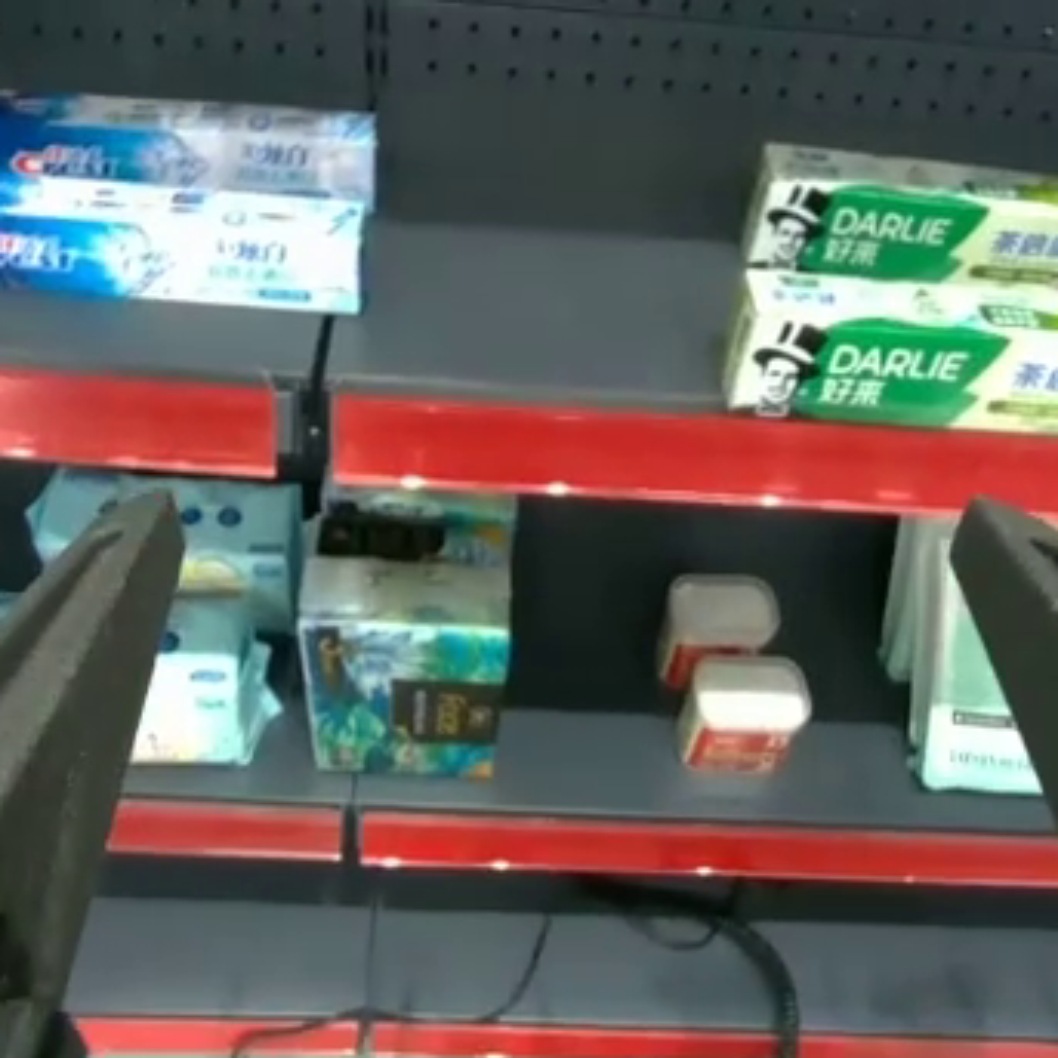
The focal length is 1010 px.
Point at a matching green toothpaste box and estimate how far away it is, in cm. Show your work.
Position in the image: (892, 353)
Endpoints: (990, 427), (999, 291)
Apparent size = √((999 - 990)² + (427 - 291)²) = 136 px
Actual size ≈ 5.8 cm
Distance = focal length · actual size / apparent size = 1010 · 5.8 / 136 = 43.1 cm
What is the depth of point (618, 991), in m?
1.037
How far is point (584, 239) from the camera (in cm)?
53.0
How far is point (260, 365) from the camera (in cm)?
44.4
